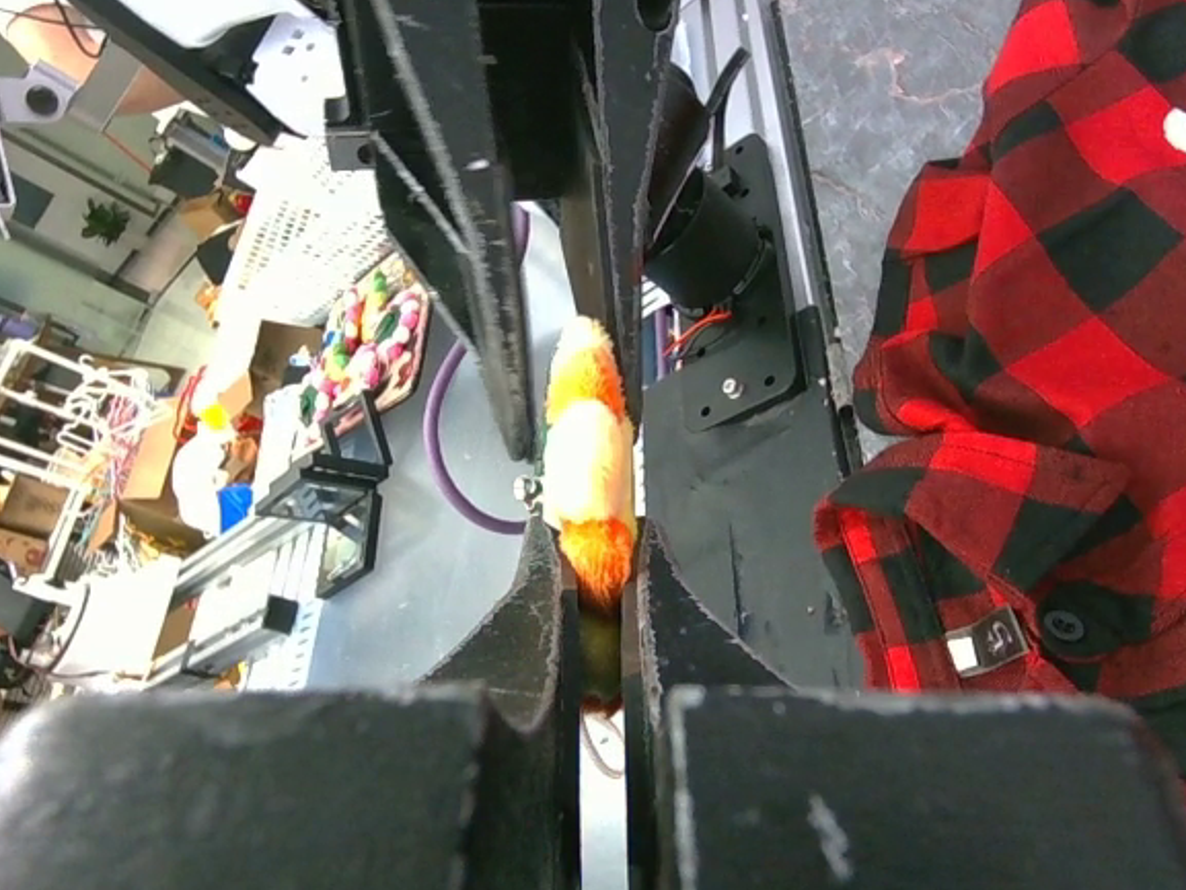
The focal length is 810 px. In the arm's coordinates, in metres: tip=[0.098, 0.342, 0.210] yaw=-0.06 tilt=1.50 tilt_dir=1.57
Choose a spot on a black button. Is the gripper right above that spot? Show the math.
Black button: pixel (1065, 625)
Spot straight below the gripper: (988, 736)
Error right in the picture ≈ 0.037 m
Error up in the picture ≈ 0.025 m
Picture right, in the arm's axes = (cos(yaw), sin(yaw)) = (cos(-0.06), sin(-0.06)) = (0.998, -0.060)
Picture up, in the arm's axes = (-sin(yaw), cos(yaw)) = (0.060, 0.998)
Move = error right × picture right + error up × picture up = 0.037 × (0.998, -0.060) + 0.025 × (0.060, 0.998) = (0.038, 0.023) m
Target = tip + move = (0.098, 0.342) + (0.038, 0.023) = (0.136, 0.365) m
Length of the move = √(0.038² + 0.023²) = 0.044 m
Lined up (within 0.02 m)? 0.044 ≥ 0.02, so no
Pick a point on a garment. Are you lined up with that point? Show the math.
Garment: pixel (1073, 354)
Spot straight below the gripper: (988, 736)
Error right in the picture ≈ 0.069 m
Error up in the picture ≈ 0.120 m
Picture right, in the arm's axes = (cos(yaw), sin(yaw)) = (cos(-0.06), sin(-0.06)) = (0.998, -0.060)
Picture up, in the arm's axes = (-sin(yaw), cos(yaw)) = (0.060, 0.998)
Move = error right × picture right + error up × picture up = 0.069 × (0.998, -0.060) + 0.120 × (0.060, 0.998) = (0.076, 0.116) m
Target = tip + move = (0.098, 0.342) + (0.076, 0.116) = (0.174, 0.458) m
Length of the move = √(0.076² + 0.116²) = 0.139 m
Lined up (within 0.02 m)? 0.139 ≥ 0.02, so no
